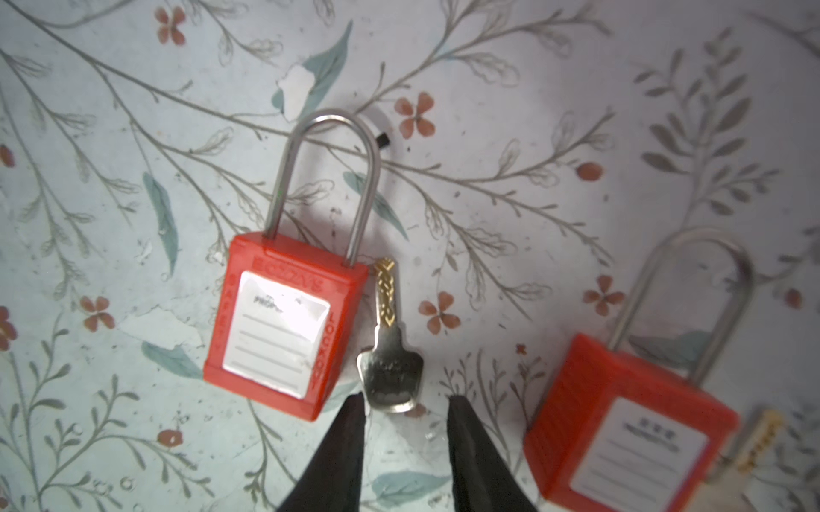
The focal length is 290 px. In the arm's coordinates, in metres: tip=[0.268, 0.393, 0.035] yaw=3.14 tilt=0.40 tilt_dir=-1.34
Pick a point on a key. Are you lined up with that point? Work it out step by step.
Key: at (391, 365)
Where the gripper would land: (407, 392)
Gap right in the picture: about -0.006 m
Gap up in the picture: about 0.009 m
Picture right, in the arm's axes = (cos(yaw), sin(yaw)) = (cos(3.14), sin(3.14)) = (-1.000, 0.002)
Picture up, in the arm's axes = (-sin(yaw), cos(yaw)) = (-0.002, -1.000)
Move = gap right * picture right + gap up * picture up = -0.006 * (-1.000, 0.002) + 0.009 * (-0.002, -1.000) = (0.006, -0.009) m
Goal = tip + move = (0.268, 0.393) + (0.006, -0.009) = (0.274, 0.384) m
Distance to move = sqrt(0.006^2 + (-0.009)^2) = 0.011 m
Lined up (within 0.02 m)? 0.011 < 0.02, so yes
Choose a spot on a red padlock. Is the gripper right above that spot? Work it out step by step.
Red padlock: at (625, 440)
Where the gripper would land: (407, 392)
Gap right in the picture: about 0.063 m
Gap up in the picture: about -0.001 m
Picture right, in the arm's axes = (cos(yaw), sin(yaw)) = (cos(3.14), sin(3.14)) = (-1.000, 0.002)
Picture up, in the arm's axes = (-sin(yaw), cos(yaw)) = (-0.002, -1.000)
Move = gap right * picture right + gap up * picture up = 0.063 * (-1.000, 0.002) + (-0.001) * (-0.002, -1.000) = (-0.063, 0.001) m
Goal = tip + move = (0.268, 0.393) + (-0.063, 0.001) = (0.205, 0.394) m
Distance to move = sqrt((-0.063)^2 + 0.001^2) = 0.063 m
Lined up (within 0.02 m)? 0.063 >= 0.02, so no
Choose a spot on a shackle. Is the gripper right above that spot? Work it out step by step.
Shackle: at (326, 116)
Where the gripper would land: (407, 392)
Gap right in the picture: about -0.026 m
Gap up in the picture: about 0.090 m
Picture right, in the arm's axes = (cos(yaw), sin(yaw)) = (cos(3.14), sin(3.14)) = (-1.000, 0.002)
Picture up, in the arm's axes = (-sin(yaw), cos(yaw)) = (-0.002, -1.000)
Move = gap right * picture right + gap up * picture up = -0.026 * (-1.000, 0.002) + 0.090 * (-0.002, -1.000) = (0.026, -0.090) m
Goal = tip + move = (0.268, 0.393) + (0.026, -0.090) = (0.294, 0.303) m
Distance to move = sqrt(0.026^2 + (-0.090)^2) = 0.094 m
Lined up (within 0.02 m)? 0.094 >= 0.02, so no
